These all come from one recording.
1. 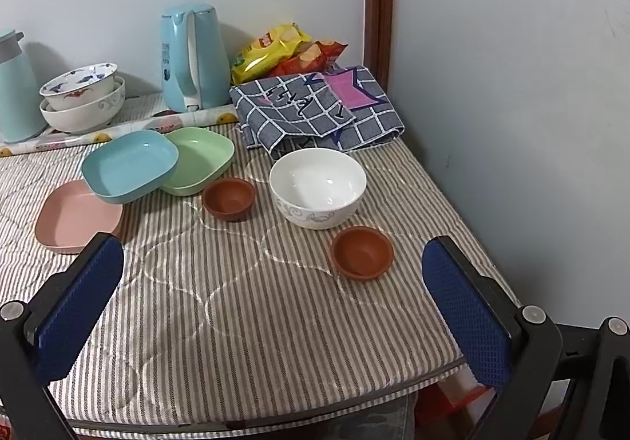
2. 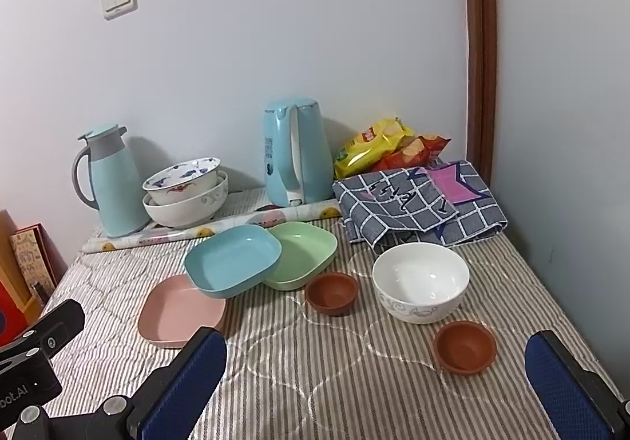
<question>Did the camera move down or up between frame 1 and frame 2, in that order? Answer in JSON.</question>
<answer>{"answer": "up"}</answer>
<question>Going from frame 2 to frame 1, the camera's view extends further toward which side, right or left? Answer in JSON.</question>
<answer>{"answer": "right"}</answer>
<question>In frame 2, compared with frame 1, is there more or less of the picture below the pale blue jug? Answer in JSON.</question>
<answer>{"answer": "less"}</answer>
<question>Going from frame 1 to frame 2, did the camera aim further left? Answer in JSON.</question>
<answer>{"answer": "yes"}</answer>
